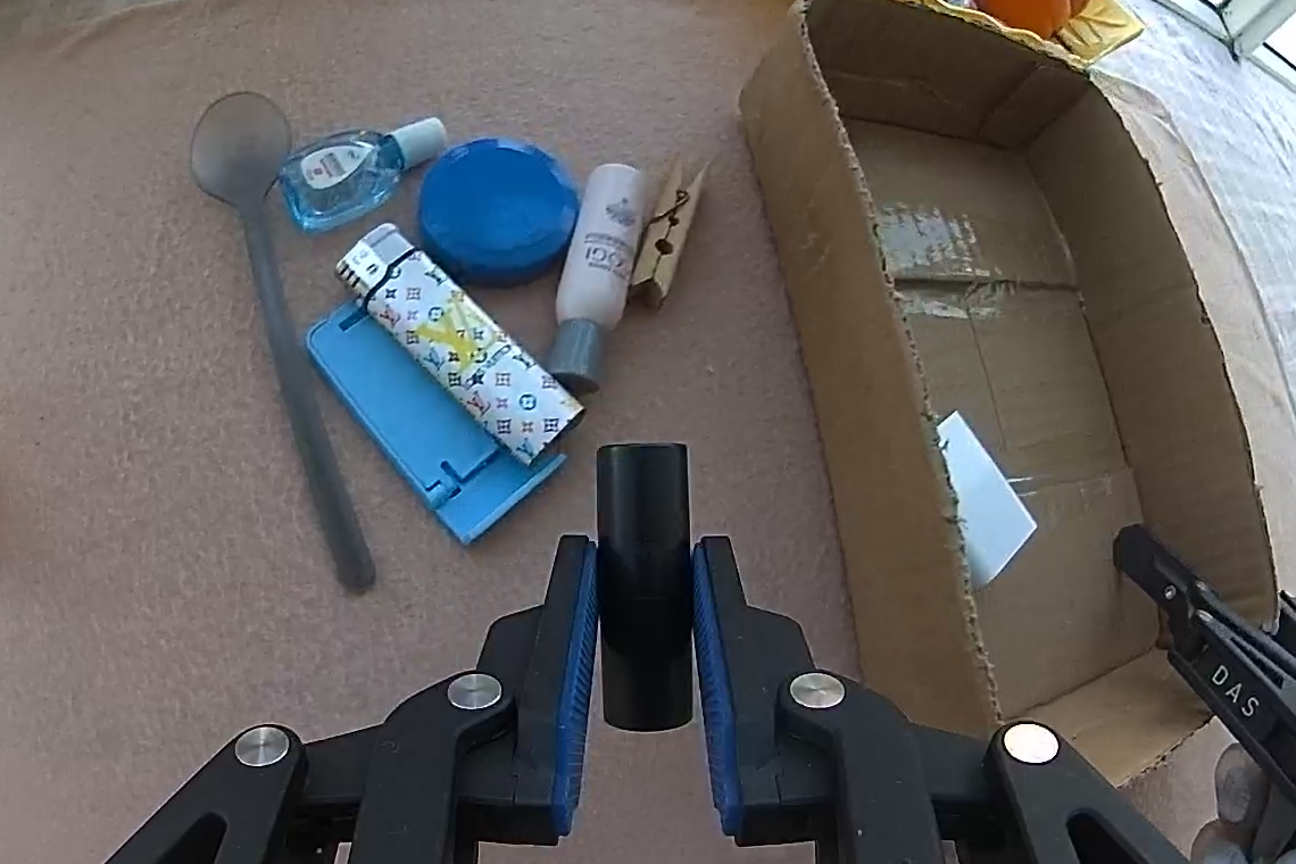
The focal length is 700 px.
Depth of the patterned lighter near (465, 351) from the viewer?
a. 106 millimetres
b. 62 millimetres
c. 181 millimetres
c
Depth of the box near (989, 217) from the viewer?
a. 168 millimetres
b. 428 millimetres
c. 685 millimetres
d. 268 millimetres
d
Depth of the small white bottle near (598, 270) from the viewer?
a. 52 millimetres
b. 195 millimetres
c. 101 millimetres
b
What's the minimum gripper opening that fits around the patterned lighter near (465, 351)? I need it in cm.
2.2 centimetres
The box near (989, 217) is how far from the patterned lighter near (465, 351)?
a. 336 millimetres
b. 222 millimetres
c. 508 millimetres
b
